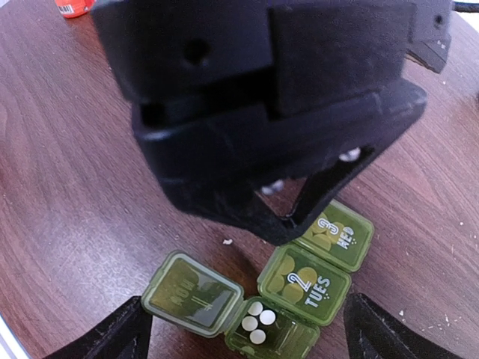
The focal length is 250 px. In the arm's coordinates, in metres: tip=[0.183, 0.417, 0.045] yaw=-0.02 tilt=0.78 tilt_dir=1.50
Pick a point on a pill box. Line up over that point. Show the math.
Pill box: at (338, 237)
Spot straight below the gripper: (244, 306)
Offset right in the picture ≈ 0.045 m
Offset up in the picture ≈ 0.031 m
Picture right, in the arm's axes = (cos(yaw), sin(yaw)) = (cos(-0.02), sin(-0.02)) = (1.000, -0.020)
Picture up, in the arm's axes = (-sin(yaw), cos(yaw)) = (0.020, 1.000)
Move = offset right × picture right + offset up × picture up = 0.045 × (1.000, -0.020) + 0.031 × (0.020, 1.000) = (0.046, 0.030) m
New position = tip + move = (0.183, 0.417) + (0.046, 0.030) = (0.229, 0.447) m
Distance to move = √(0.046² + 0.030²) = 0.055 m
Already lined up (within 0.02 m)? 0.055 ≥ 0.02, so no
